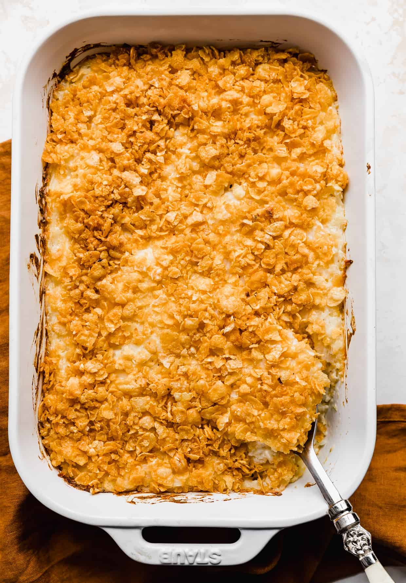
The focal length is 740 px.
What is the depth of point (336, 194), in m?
0.531
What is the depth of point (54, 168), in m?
0.536
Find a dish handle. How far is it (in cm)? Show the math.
Position in the image: (193, 549)
Opposite edges: (120, 547), (261, 549)
Size in pixels = √((261 - 120)² + (549 - 547)²) = 141 px
True size ≈ 9.3 cm
Depth = focal length · true size / size in pixels = 740 · 9.3 / 141 = 48.8 cm
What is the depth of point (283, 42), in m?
0.536
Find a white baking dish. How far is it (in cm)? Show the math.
Position in the image: (359, 282)
Opposite edges: (196, 13), (196, 559)
Size in pixels = 559 - 13 = 546 px
True size ≈ 37.8 cm
Depth = focal length · true size / size in pixels = 740 · 37.8 / 546 = 51.2 cm
